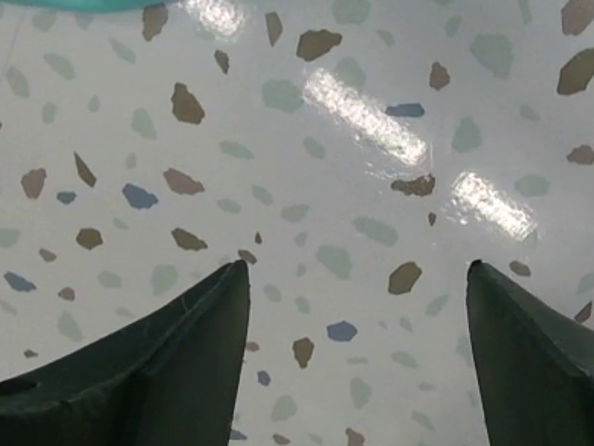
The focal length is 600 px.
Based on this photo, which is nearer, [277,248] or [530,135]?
[530,135]

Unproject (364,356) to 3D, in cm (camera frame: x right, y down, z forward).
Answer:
(3.5, 6.8, 30.6)

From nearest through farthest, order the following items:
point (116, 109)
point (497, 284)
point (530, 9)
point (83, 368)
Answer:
point (83, 368) → point (497, 284) → point (530, 9) → point (116, 109)

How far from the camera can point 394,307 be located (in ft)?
0.948

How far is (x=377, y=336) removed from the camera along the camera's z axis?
0.299m

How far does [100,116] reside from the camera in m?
0.295

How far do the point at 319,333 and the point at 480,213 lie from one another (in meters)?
0.105

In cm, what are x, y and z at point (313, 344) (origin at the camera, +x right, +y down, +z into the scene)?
(0.9, 6.2, 31.2)

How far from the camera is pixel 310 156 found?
0.888 feet

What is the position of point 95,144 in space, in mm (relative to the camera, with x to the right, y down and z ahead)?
(-97, -38, 302)

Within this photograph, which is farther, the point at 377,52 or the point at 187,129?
the point at 187,129

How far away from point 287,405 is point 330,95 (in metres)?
0.174

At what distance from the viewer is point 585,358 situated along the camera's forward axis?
8.6cm

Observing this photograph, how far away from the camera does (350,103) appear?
25.5 centimetres

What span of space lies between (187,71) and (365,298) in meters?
0.134

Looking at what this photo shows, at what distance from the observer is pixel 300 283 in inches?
11.81

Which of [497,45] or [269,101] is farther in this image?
[269,101]

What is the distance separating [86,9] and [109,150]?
7.0 centimetres

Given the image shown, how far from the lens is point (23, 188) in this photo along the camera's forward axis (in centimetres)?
32.7

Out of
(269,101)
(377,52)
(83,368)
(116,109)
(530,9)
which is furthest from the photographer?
(116,109)

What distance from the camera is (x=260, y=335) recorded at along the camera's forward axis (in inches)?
12.60

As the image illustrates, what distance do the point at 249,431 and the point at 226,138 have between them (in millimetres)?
173

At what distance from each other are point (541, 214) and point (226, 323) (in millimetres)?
172
